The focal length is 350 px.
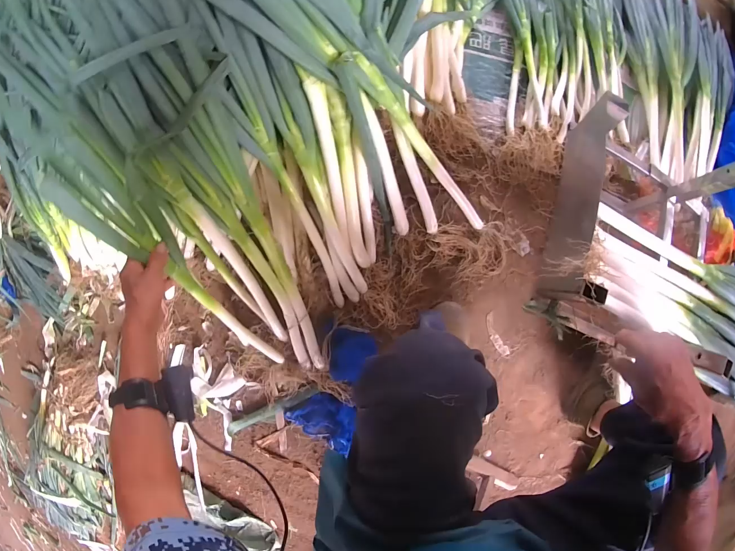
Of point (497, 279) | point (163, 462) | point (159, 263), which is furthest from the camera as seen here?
point (497, 279)

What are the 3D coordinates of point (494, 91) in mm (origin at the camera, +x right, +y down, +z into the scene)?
(324, -435, 711)

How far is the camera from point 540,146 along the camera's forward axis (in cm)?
65.5

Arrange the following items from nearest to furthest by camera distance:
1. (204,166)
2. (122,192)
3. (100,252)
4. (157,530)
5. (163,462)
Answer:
(157,530), (163,462), (122,192), (204,166), (100,252)

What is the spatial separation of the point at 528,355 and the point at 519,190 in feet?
1.15

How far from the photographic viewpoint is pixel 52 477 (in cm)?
70.2

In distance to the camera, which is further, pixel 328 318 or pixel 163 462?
pixel 328 318

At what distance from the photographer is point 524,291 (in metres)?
0.70

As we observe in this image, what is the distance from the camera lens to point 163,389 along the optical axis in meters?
0.34

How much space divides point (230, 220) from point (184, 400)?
1.122 ft

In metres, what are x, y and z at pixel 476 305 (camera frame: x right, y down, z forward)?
(0.231, 0.061, 0.702)

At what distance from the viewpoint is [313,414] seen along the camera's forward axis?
0.72 metres

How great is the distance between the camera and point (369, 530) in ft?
0.99

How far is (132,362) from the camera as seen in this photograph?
332 mm

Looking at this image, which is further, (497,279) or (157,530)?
(497,279)

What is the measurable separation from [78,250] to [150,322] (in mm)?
774

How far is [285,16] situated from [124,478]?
2.089 ft

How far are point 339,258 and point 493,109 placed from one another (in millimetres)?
505

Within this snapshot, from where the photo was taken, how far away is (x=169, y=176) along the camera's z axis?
19.75 inches

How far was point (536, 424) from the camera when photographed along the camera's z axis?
67.7 centimetres

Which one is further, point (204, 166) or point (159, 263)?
point (204, 166)

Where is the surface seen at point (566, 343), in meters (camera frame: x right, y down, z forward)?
(0.449, 0.141, 0.667)

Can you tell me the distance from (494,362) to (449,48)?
2.248 ft
